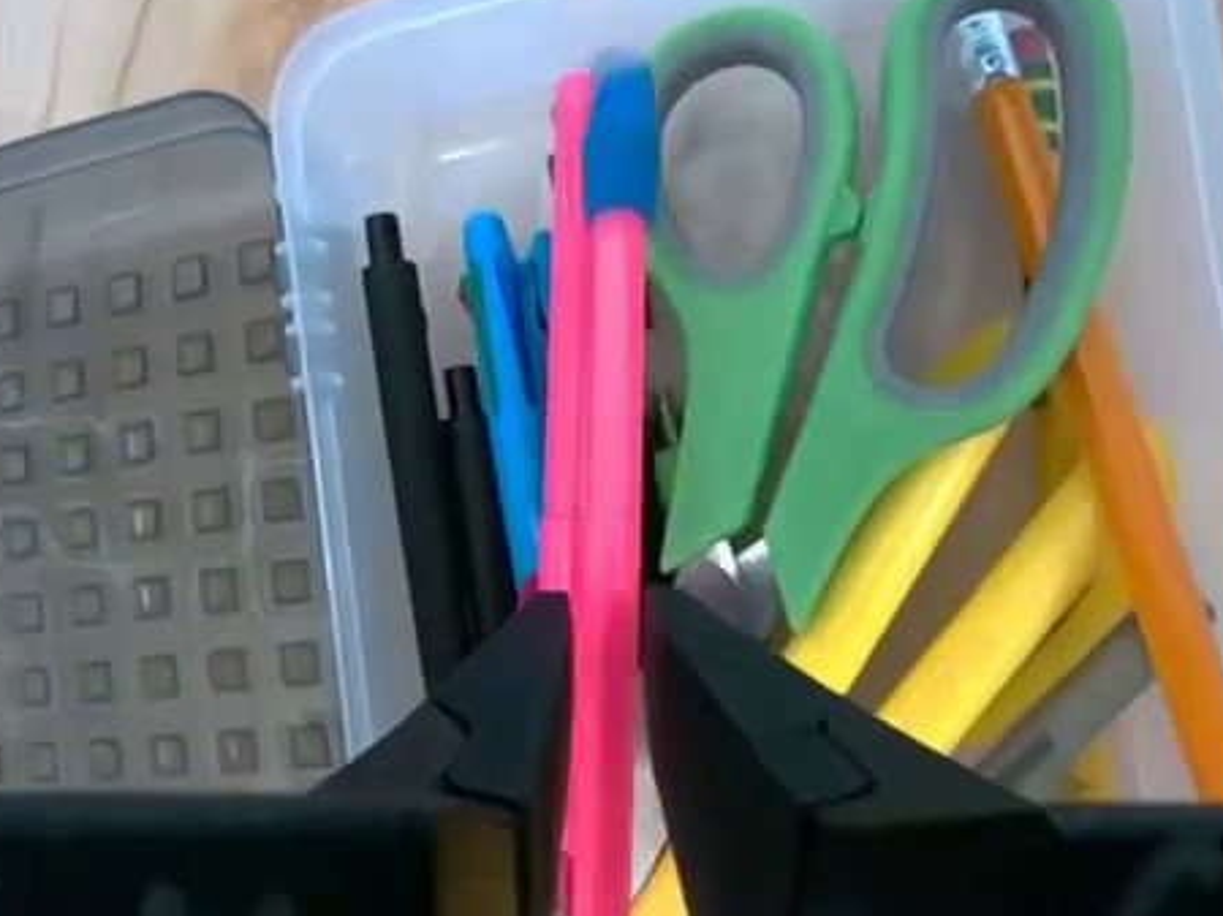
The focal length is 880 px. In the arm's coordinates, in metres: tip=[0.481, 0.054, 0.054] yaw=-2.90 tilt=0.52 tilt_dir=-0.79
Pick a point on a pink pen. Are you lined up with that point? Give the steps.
Pink pen: pixel (607, 390)
Spot straight below the gripper: (612, 632)
Offset right in the image ≈ 0.002 m
Offset up in the image ≈ 0.028 m
Image right, in the arm's axes = (cos(yaw), sin(yaw)) = (cos(-2.90), sin(-2.90)) = (-0.971, -0.239)
Image up, in the arm's axes = (-sin(yaw), cos(yaw)) = (0.239, -0.971)
Move = offset right × image right + offset up × image up = 0.002 × (-0.971, -0.239) + 0.028 × (0.239, -0.971) = (0.005, -0.028) m
Goal = tip + move = (0.481, 0.054) + (0.005, -0.028) = (0.486, 0.026) m
Length of the move = √(0.005² + (-0.028)²) = 0.028 m
Lined up (within 0.02 m)? 0.028 ≥ 0.02, so no
